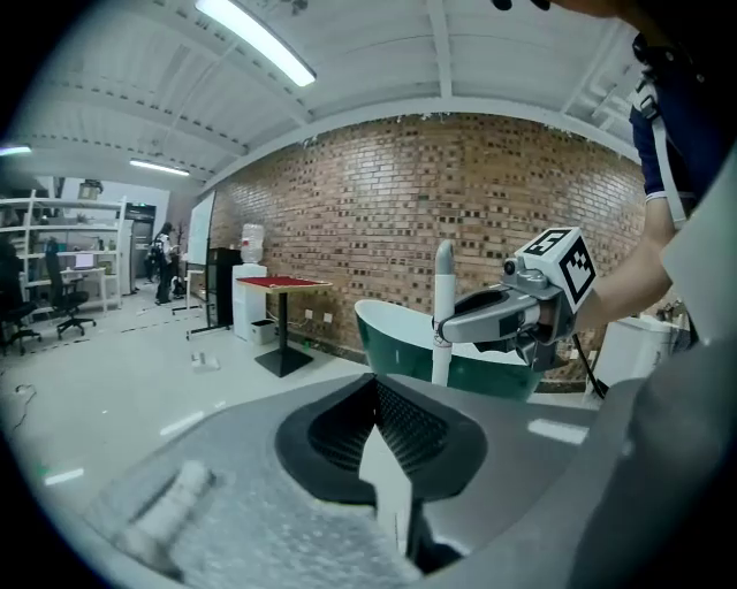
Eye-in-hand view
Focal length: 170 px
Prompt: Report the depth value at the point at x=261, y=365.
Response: About 131.1 cm.

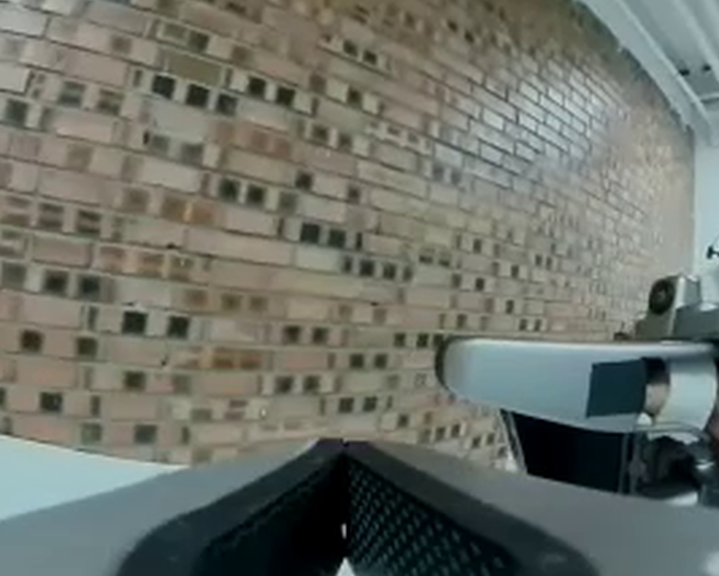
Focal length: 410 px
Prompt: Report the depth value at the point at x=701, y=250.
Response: About 263.2 cm.

